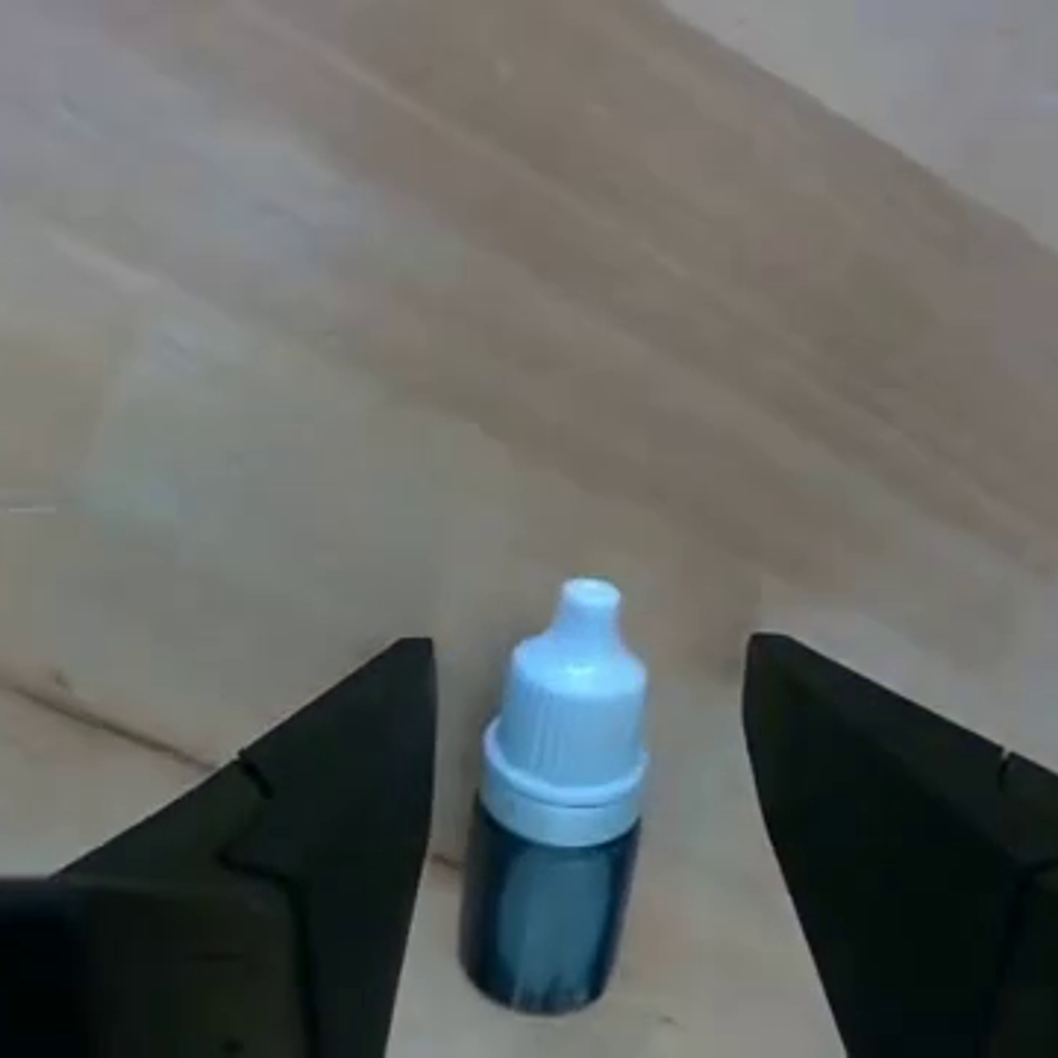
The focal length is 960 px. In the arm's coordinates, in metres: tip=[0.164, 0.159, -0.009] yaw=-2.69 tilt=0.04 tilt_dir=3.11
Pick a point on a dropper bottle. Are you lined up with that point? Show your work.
Dropper bottle: at (562, 783)
Spot straight below the gripper: (615, 686)
Offset right in the picture ~ -0.007 m
Offset up in the picture ~ -0.003 m
Picture right, in the arm's axes = (cos(yaw), sin(yaw)) = (cos(-2.69), sin(-2.69)) = (-0.900, -0.436)
Picture up, in the arm's axes = (-sin(yaw), cos(yaw)) = (0.436, -0.900)
Move = offset right * picture right + offset up * picture up = -0.007 * (-0.900, -0.436) + (-0.003) * (0.436, -0.900) = (0.005, 0.006) m
Target = tip + move = (0.164, 0.159) + (0.005, 0.006) = (0.169, 0.165) m
Length of the move = sqrt(0.005**2 + 0.006**2) = 0.008 m
Lined up (within 0.02 m)? 0.008 < 0.02, so yes
